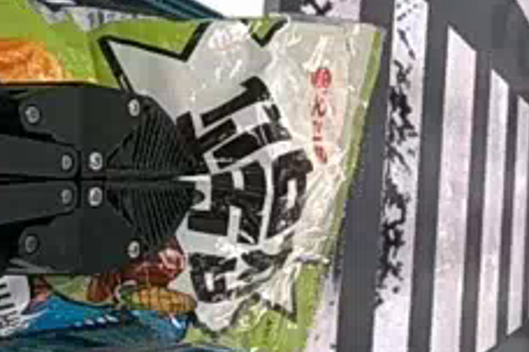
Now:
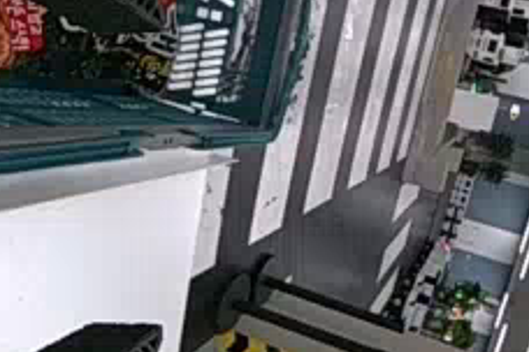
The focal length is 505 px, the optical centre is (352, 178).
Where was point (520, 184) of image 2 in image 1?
out of view
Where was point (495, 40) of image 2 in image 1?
out of view
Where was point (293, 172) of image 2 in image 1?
[409, 345]
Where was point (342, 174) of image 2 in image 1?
[466, 342]
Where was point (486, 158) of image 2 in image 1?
out of view
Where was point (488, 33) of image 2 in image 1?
out of view
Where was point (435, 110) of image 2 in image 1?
out of view
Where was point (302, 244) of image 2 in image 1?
out of view
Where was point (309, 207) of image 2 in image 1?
out of view
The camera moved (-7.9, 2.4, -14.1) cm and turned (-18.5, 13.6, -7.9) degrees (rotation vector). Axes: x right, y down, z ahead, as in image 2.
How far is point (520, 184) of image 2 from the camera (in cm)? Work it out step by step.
In image 1: out of view, so can't triangulate
Depth ~ 1411.2 cm
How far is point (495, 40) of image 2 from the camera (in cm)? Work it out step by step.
In image 1: out of view, so can't triangulate
Depth ~ 865.5 cm
